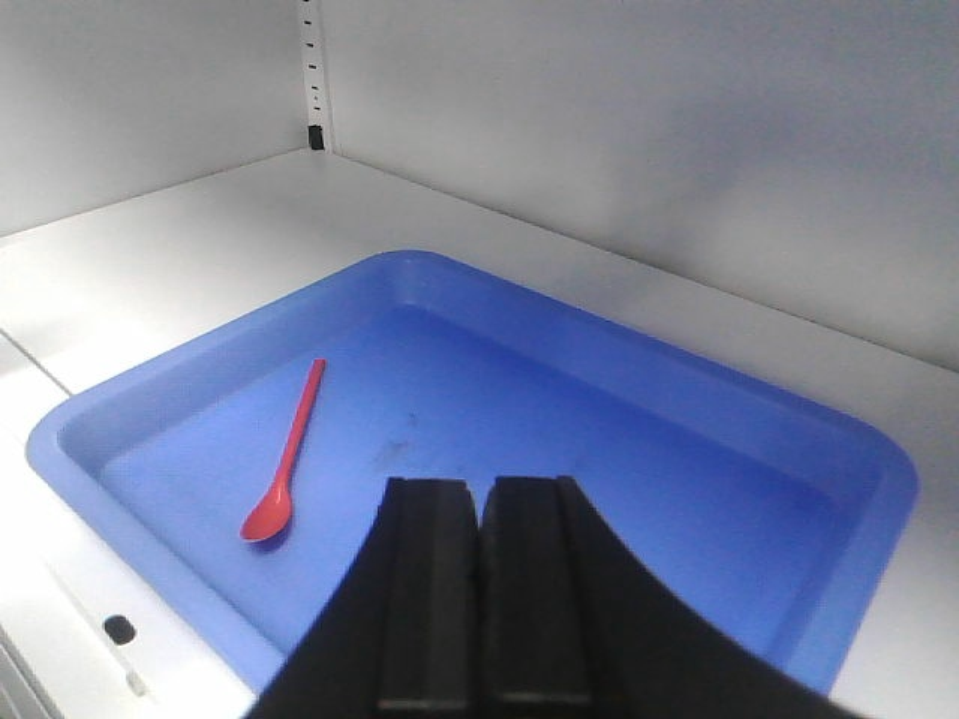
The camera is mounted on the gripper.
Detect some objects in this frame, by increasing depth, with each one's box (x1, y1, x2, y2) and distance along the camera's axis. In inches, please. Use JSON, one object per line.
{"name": "red spoon", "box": [240, 358, 327, 542], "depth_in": 12.8}
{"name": "blue plastic tray", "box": [28, 252, 917, 691], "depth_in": 13.0}

